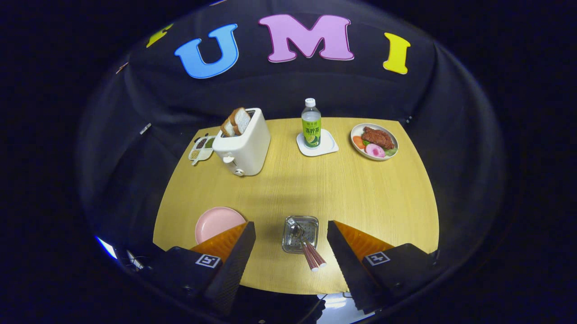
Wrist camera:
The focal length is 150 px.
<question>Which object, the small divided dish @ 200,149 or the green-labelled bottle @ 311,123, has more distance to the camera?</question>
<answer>small divided dish</answer>
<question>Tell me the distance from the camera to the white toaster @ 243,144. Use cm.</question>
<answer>38.9</answer>
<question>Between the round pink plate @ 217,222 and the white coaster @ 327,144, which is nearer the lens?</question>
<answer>round pink plate</answer>
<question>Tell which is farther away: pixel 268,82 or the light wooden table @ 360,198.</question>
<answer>pixel 268,82</answer>
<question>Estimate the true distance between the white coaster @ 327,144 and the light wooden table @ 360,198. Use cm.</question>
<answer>26.5</answer>
